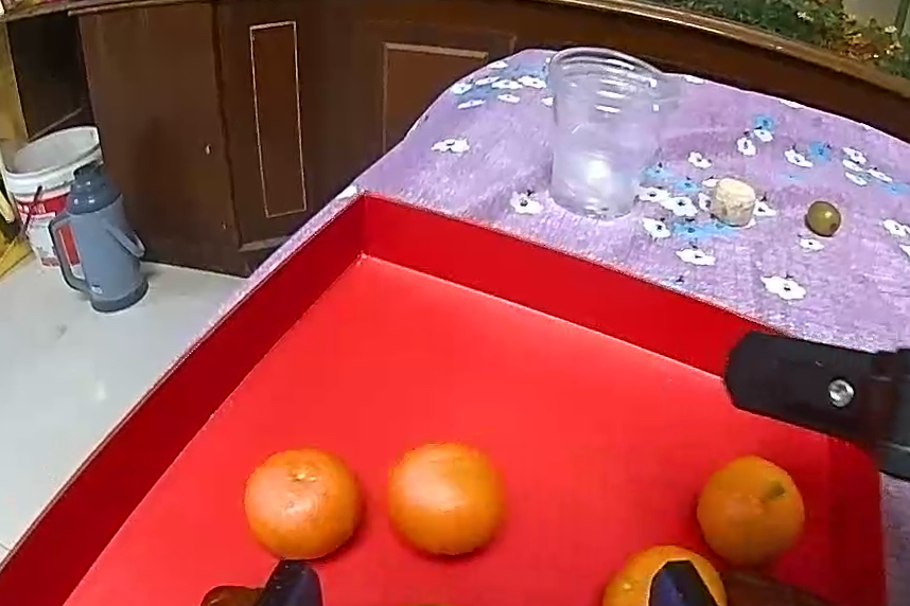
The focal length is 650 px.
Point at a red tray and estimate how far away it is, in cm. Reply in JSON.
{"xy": [409, 325], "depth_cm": 26.6}
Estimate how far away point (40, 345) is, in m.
1.336
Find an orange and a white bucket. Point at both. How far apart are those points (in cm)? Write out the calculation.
Orange: at (303, 498), depth ~ 17.4 cm
White bucket: at (38, 173), depth ~ 132.5 cm
Gap in the image plane ~ 127.5 cm
Depth gap = 132.5 - 17.4 = 115.1 cm
Distance = sqrt(gap in the image plane**2 + depth gap**2) = sqrt(127.5**2 + 115.1**2) = 171.8 cm
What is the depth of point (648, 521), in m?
0.215
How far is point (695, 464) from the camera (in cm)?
23.5
